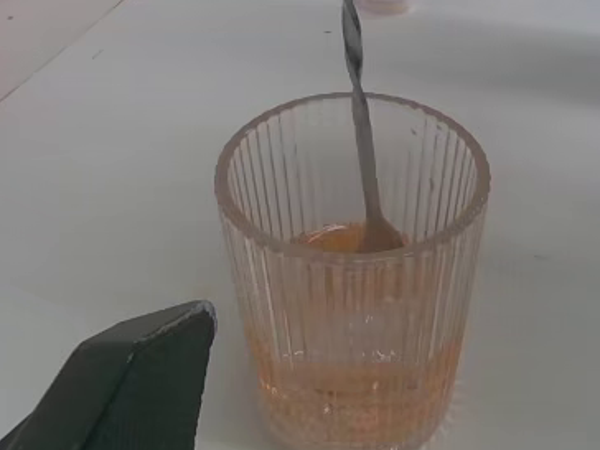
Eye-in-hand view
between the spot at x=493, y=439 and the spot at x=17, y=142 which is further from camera spot at x=17, y=142
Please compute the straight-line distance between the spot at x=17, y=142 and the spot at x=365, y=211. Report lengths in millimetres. 223
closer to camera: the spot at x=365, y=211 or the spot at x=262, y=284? spot at x=262, y=284
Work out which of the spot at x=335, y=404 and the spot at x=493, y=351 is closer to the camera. spot at x=335, y=404
